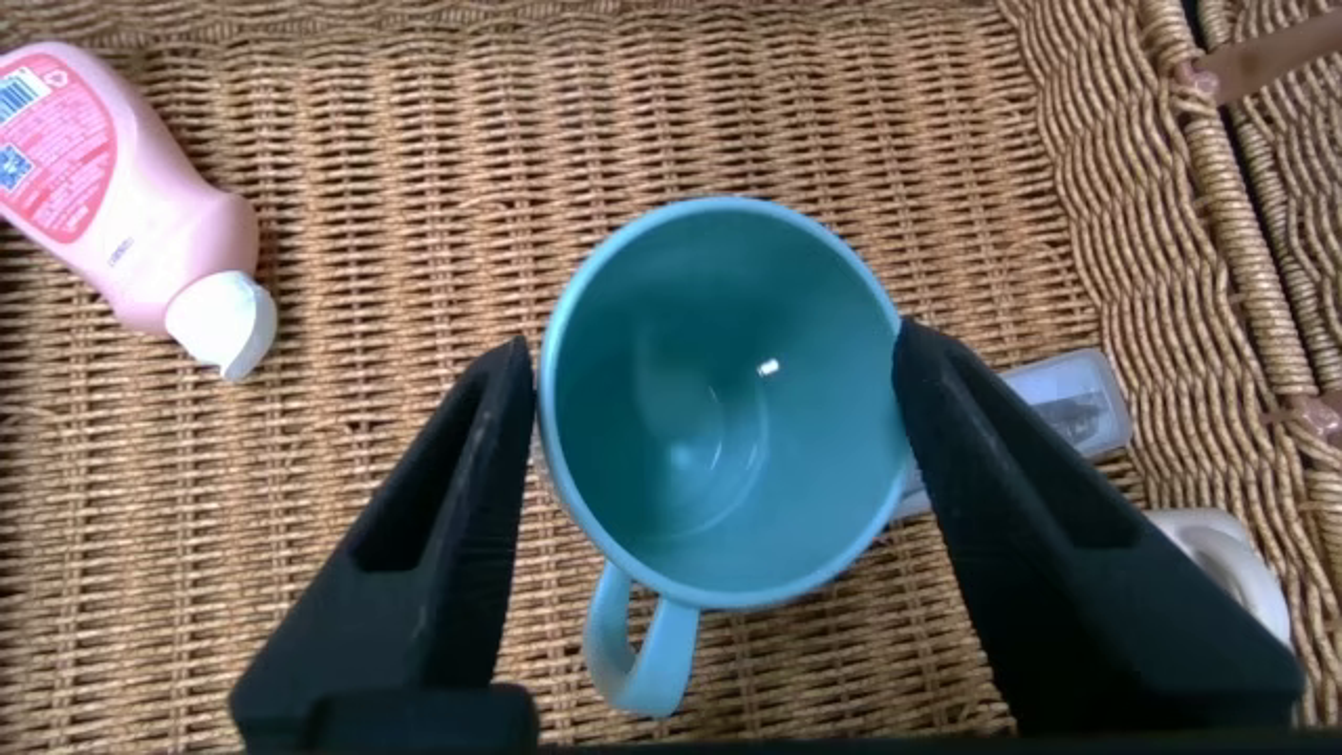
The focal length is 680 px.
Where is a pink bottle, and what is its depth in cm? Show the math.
Pixel: (116, 200)
Edge pixels: (75, 271), (182, 152)
Apparent size = sqrt((182 - 75)^2 + (271 - 152)^2) = 160 px
Physical size ≈ 4.7 cm
Distance from the camera = focal length * physical size / apparent size = 680 * 4.7 / 160 = 20.0 cm
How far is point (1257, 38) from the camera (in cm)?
19.6
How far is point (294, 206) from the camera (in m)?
0.240
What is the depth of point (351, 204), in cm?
24.0
